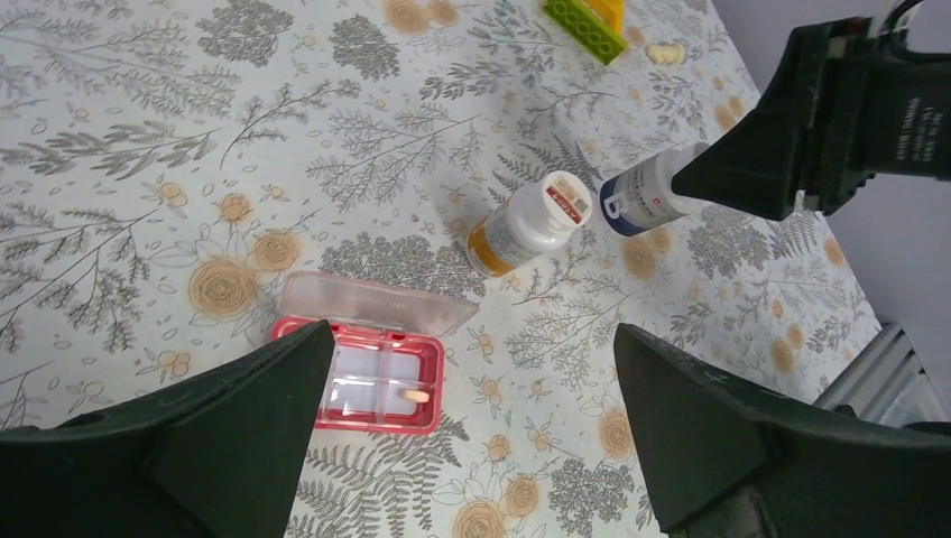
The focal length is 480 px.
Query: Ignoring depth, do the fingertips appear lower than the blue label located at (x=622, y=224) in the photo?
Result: yes
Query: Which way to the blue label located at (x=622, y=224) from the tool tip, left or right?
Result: right
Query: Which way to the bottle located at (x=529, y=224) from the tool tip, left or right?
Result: right
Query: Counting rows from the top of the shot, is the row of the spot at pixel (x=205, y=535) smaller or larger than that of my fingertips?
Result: larger
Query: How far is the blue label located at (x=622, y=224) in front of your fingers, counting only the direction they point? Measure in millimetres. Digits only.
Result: 194
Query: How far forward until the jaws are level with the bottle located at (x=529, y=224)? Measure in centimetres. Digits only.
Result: 14.6
